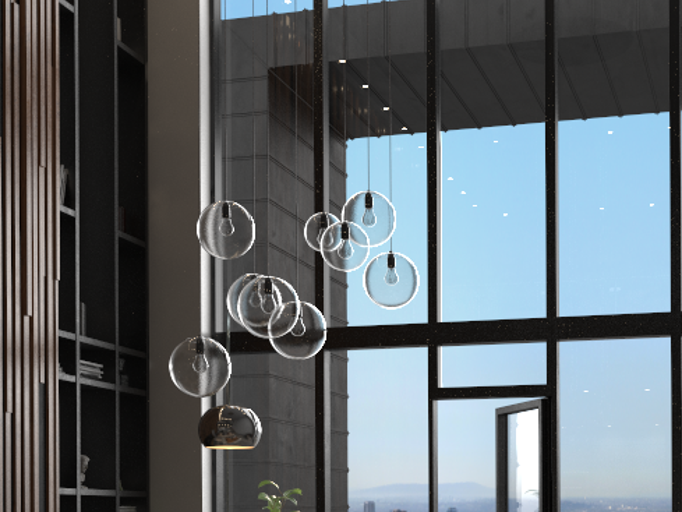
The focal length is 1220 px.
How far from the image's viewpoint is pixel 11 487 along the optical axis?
7.23 m

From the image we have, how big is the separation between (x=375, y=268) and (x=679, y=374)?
3.68m

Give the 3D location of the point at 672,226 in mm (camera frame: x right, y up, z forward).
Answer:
(2251, 209, 8347)

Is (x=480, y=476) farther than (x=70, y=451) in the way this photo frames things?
Yes

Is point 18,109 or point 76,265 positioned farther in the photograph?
point 76,265

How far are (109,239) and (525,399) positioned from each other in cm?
1833

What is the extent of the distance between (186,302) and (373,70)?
218 centimetres

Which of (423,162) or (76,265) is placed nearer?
(76,265)

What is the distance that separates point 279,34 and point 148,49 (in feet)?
3.20

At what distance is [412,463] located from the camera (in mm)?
8721

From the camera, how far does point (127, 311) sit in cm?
936

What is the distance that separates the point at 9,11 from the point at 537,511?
4616 millimetres

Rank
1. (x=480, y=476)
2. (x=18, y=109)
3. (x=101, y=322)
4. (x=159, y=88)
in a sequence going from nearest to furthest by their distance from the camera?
(x=18, y=109), (x=101, y=322), (x=159, y=88), (x=480, y=476)

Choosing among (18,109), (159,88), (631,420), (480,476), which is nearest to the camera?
(18,109)

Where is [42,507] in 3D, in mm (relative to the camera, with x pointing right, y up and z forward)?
(-1823, -1522, 7492)

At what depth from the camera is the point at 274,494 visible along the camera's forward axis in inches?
355

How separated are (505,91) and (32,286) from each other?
3.59 meters

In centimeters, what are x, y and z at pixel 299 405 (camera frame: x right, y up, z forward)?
(-32, -110, 910)

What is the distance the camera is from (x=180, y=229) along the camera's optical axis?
939cm

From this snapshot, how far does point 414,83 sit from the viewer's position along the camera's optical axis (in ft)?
30.5

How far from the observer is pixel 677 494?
7960 millimetres

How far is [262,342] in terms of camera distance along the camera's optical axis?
918 centimetres

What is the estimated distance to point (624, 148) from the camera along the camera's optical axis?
8679 mm
